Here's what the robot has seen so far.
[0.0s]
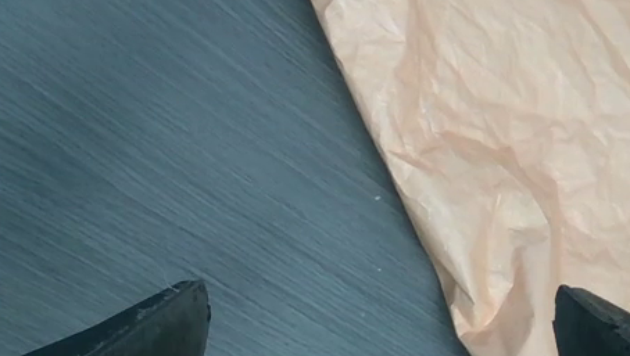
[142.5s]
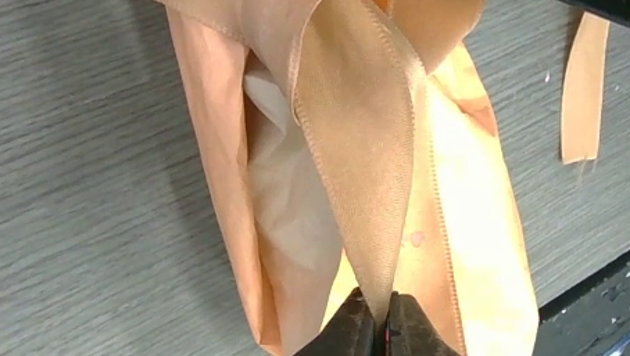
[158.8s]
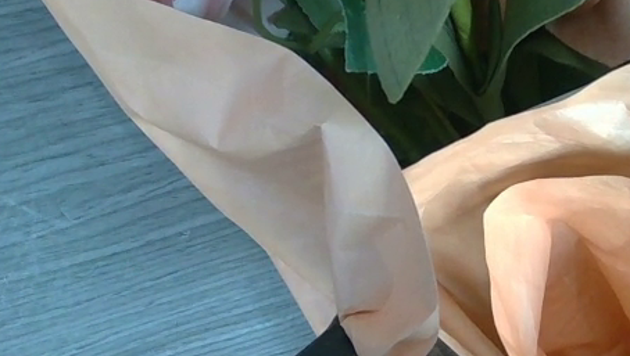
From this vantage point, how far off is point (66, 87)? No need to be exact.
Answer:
6 inches
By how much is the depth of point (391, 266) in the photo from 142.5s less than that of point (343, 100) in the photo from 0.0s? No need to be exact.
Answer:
10 inches
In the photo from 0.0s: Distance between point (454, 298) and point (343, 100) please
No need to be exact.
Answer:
6 inches
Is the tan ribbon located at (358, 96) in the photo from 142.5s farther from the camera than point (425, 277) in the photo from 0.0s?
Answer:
No
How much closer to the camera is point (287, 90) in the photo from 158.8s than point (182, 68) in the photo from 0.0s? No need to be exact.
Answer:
10 inches
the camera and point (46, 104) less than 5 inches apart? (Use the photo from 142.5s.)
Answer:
No
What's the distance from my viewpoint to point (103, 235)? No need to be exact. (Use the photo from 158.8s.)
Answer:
6 inches
